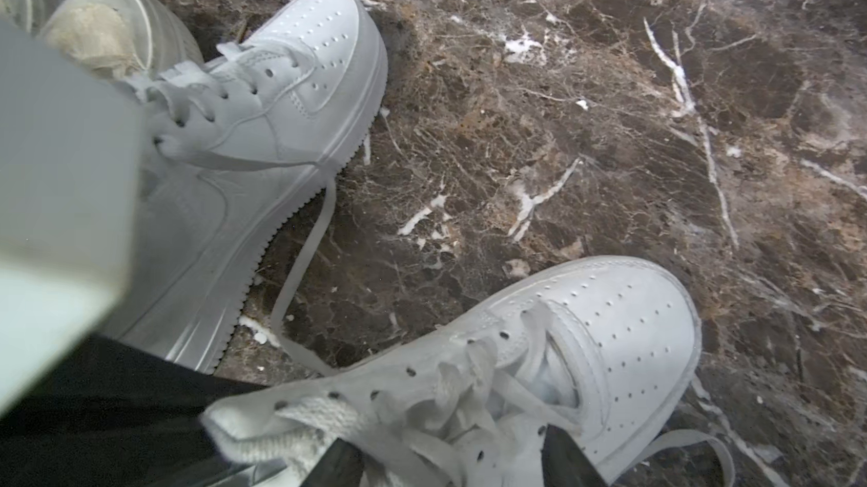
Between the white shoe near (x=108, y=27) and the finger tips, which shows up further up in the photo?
The white shoe near (x=108, y=27)

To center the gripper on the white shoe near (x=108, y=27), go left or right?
Left

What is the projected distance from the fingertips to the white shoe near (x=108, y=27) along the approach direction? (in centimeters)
19.5 cm

